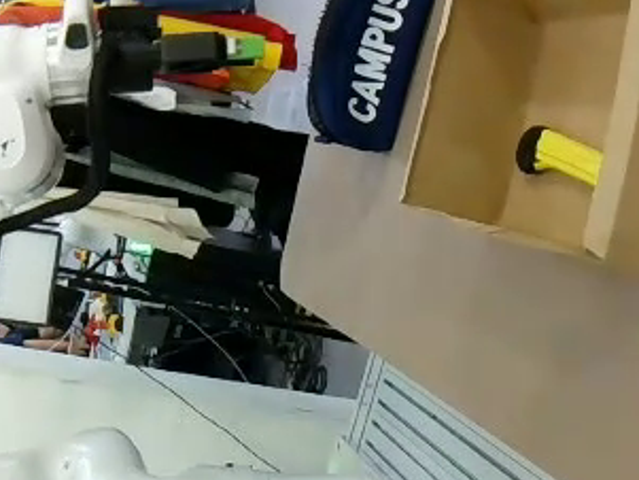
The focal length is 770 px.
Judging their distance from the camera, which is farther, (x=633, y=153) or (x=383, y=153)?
(x=383, y=153)

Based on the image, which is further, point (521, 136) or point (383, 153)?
point (383, 153)

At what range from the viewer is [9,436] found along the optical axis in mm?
1730

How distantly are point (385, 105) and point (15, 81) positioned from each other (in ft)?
1.244

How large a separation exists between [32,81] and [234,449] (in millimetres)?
1412

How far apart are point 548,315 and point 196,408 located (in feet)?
4.962

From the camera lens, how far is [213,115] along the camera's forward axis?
6.776 ft

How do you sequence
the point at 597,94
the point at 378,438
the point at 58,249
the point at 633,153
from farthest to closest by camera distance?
the point at 58,249 > the point at 378,438 > the point at 597,94 > the point at 633,153

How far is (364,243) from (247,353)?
106.06 inches

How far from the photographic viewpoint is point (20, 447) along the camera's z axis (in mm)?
1742

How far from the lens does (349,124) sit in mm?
823

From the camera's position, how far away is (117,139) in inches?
77.22

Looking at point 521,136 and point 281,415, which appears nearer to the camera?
point 521,136

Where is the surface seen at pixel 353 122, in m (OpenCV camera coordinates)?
(0.037, -0.126, 0.821)

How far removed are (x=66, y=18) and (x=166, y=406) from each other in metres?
1.337

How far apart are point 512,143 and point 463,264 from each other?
0.114 m

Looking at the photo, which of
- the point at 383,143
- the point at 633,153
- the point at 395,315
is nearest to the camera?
the point at 633,153

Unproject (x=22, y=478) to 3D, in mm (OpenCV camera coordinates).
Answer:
(-345, 274, 817)

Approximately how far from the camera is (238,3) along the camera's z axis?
1932 mm

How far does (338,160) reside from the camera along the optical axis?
95.5 centimetres

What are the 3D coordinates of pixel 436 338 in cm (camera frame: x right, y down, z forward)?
(10.4, 8.6, 67.3)

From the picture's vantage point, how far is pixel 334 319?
0.878 meters

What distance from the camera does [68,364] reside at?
6.101 feet
